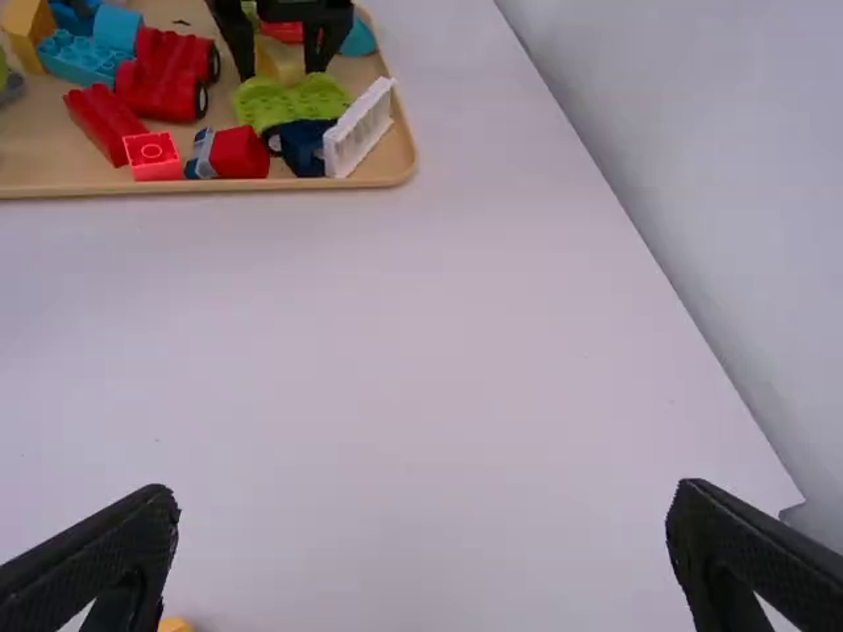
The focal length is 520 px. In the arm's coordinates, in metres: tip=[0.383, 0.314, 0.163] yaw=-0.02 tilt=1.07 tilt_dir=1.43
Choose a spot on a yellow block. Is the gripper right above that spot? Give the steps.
Yellow block: at (279, 62)
Where the gripper would land: (343, 613)
Error right in the picture: about -0.088 m
Error up in the picture: about 0.390 m
Picture right, in the arm's axes = (cos(yaw), sin(yaw)) = (cos(-0.02), sin(-0.02)) = (1.000, -0.020)
Picture up, in the arm's axes = (-sin(yaw), cos(yaw)) = (0.020, 1.000)
Move = error right * picture right + error up * picture up = -0.088 * (1.000, -0.020) + 0.390 * (0.020, 1.000) = (-0.080, 0.392) m
New position = tip + move = (0.383, 0.314) + (-0.080, 0.392) = (0.303, 0.706) m
Length of the move = sqrt((-0.080)^2 + 0.392^2) = 0.400 m
Lined up (within 0.02 m)? 0.400 >= 0.02, so no
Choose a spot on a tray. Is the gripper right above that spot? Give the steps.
Tray: at (48, 158)
Where the gripper would land: (343, 613)
Error right in the picture: about -0.234 m
Error up in the picture: about 0.278 m
Picture right, in the arm's axes = (cos(yaw), sin(yaw)) = (cos(-0.02), sin(-0.02)) = (1.000, -0.020)
Picture up, in the arm's axes = (-sin(yaw), cos(yaw)) = (0.020, 1.000)
Move = error right * picture right + error up * picture up = -0.234 * (1.000, -0.020) + 0.278 * (0.020, 1.000) = (-0.228, 0.283) m
New position = tip + move = (0.383, 0.314) + (-0.228, 0.283) = (0.155, 0.597) m
Length of the move = sqrt((-0.228)^2 + 0.283^2) = 0.363 m
Lined up (within 0.02 m)? 0.363 >= 0.02, so no
